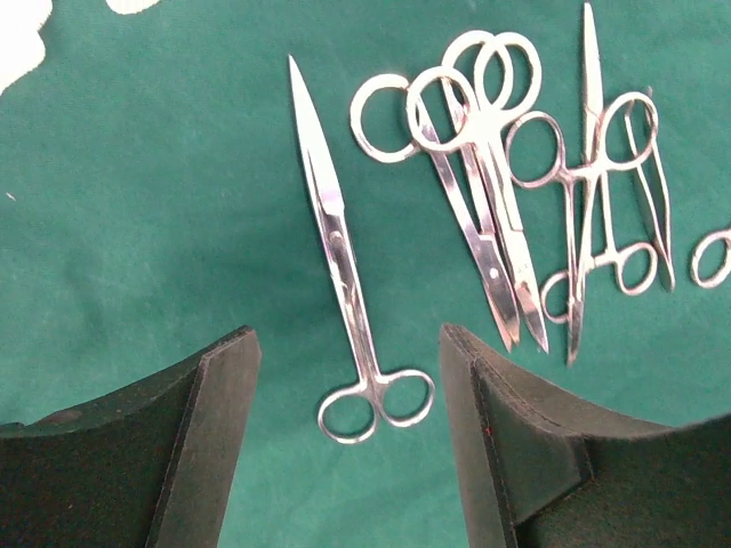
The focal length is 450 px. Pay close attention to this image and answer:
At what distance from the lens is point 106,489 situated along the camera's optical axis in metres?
0.063

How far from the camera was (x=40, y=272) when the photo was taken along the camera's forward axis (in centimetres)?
14.8

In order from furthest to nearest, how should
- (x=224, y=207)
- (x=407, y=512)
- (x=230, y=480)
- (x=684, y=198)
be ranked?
(x=407, y=512), (x=684, y=198), (x=224, y=207), (x=230, y=480)

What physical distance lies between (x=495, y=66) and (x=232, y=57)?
0.089 meters

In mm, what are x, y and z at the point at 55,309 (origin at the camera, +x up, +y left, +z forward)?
(-10, 109, 154)

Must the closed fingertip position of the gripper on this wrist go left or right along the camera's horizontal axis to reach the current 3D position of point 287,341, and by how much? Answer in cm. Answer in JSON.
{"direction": "left", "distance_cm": 2.6}

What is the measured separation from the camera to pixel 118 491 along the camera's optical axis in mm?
66

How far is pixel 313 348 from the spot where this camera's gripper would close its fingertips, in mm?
40

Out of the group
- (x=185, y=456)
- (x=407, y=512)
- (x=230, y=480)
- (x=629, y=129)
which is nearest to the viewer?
(x=185, y=456)

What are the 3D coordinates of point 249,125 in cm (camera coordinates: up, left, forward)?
(5.1, 3.9, 14.5)

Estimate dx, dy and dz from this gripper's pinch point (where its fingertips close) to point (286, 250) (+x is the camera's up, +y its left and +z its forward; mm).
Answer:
(29, 24, 16)

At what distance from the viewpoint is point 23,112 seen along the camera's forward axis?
129mm

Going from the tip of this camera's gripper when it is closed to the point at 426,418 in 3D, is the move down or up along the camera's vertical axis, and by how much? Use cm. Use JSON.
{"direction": "down", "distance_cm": 4.8}

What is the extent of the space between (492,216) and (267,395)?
118 millimetres

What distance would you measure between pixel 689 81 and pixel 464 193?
0.101 meters

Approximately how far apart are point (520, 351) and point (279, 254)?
12.3 centimetres

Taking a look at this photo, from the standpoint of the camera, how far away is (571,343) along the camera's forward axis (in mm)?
213

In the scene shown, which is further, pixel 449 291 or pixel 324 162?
pixel 449 291

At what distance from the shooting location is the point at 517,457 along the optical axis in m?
0.076

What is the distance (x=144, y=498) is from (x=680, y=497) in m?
0.075

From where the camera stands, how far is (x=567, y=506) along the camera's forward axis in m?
0.060

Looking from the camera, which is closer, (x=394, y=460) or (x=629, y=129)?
(x=629, y=129)

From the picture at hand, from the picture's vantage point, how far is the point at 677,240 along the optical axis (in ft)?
0.679

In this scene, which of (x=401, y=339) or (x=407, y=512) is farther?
(x=407, y=512)

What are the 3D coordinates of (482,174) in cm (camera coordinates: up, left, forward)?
(4.0, -4.3, 16.9)

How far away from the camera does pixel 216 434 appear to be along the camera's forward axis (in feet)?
0.352

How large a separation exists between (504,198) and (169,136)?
12.2 cm
